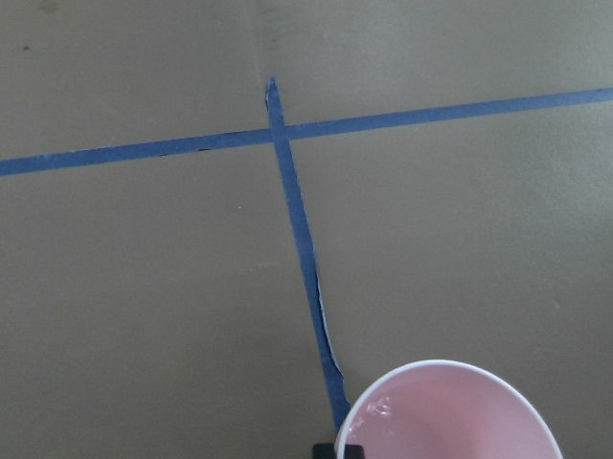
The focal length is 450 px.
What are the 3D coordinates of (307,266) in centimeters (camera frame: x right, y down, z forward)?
(0.1, 1.9, 25.3)

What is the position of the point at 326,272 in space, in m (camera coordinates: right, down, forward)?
(0.011, 0.023, 0.254)

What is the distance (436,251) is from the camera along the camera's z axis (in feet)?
0.87

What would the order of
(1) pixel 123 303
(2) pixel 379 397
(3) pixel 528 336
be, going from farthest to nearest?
1. (3) pixel 528 336
2. (1) pixel 123 303
3. (2) pixel 379 397

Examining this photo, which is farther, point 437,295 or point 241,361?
point 437,295

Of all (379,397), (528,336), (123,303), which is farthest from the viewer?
(528,336)

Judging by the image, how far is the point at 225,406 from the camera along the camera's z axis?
8.86 inches

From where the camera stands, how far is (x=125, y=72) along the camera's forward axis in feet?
0.91

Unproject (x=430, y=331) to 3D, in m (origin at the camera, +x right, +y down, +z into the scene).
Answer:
(0.069, 0.056, 0.251)

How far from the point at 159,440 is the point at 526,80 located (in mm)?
325

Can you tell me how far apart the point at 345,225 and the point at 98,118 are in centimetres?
16.1

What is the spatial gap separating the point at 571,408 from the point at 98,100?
1.073 ft

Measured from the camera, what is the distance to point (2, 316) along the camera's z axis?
8.85 inches

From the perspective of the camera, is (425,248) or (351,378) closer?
(351,378)

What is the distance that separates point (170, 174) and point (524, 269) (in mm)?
219

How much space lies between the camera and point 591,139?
1.008 ft

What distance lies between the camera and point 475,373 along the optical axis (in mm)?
184

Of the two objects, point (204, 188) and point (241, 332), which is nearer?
point (241, 332)

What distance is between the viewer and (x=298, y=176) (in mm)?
270

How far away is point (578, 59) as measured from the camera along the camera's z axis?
0.33 m

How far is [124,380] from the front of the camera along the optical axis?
8.77 inches

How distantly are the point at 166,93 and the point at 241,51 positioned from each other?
0.06 m

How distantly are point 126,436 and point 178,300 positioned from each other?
0.227 feet
